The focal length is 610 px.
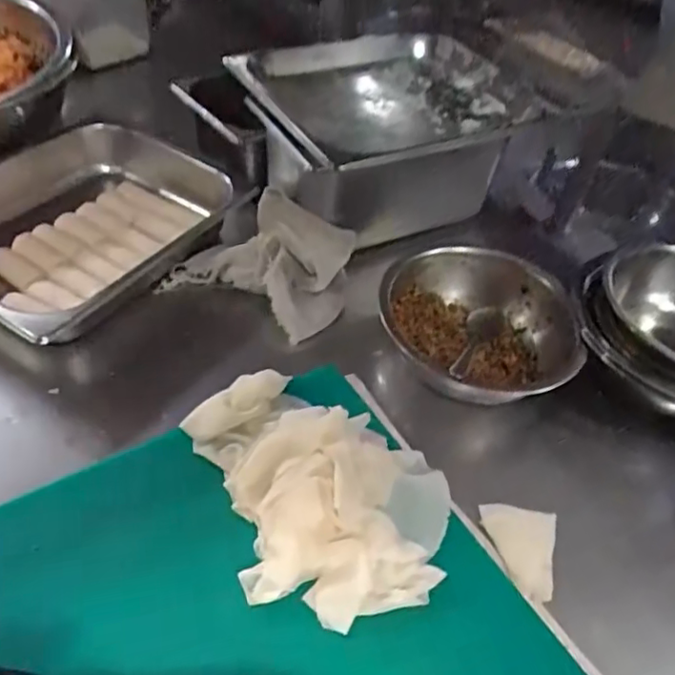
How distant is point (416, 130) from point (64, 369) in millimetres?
470

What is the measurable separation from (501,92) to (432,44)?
0.500ft

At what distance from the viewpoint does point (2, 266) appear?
0.664 m

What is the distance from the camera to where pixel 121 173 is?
0.808 m

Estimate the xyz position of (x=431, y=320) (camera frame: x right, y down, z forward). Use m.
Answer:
(0.104, -0.019, 0.681)

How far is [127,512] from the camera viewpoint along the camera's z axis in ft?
1.564

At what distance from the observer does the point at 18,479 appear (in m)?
0.535

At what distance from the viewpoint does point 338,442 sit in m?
0.496

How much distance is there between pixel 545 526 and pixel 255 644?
0.252m

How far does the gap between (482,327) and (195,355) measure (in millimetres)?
319

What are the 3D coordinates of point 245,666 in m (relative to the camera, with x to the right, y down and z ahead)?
(-0.063, 0.224, 0.416)

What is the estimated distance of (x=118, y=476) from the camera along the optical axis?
49.5cm

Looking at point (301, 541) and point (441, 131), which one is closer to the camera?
point (301, 541)

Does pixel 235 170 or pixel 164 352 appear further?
pixel 235 170

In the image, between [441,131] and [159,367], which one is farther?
[441,131]

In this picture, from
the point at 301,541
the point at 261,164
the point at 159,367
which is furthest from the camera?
the point at 261,164

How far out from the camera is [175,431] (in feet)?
1.736

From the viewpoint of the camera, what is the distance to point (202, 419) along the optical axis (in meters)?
0.536

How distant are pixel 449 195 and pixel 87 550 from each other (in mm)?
542

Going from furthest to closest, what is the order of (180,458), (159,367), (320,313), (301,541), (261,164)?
(261,164), (320,313), (159,367), (180,458), (301,541)

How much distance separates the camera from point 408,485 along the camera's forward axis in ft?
1.694

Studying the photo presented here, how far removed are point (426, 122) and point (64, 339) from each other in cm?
47.4

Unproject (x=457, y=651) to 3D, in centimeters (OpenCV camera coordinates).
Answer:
(8.6, 22.5, 43.8)
